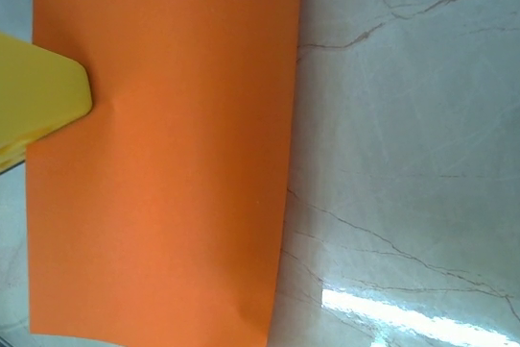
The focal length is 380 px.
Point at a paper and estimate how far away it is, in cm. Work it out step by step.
Pixel: (158, 171)
Edges: (27, 190), (285, 199)
Size in pixels = √((285 − 27)² + (199 − 190)²) = 258 px
Real size ≈ 9.1 cm
Depth = focal length × real size ÷ size in pixels = 380 × 9.1 ÷ 258 = 13.4 cm
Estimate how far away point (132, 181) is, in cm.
12.9
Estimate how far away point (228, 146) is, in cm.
12.4
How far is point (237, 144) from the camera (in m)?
0.12
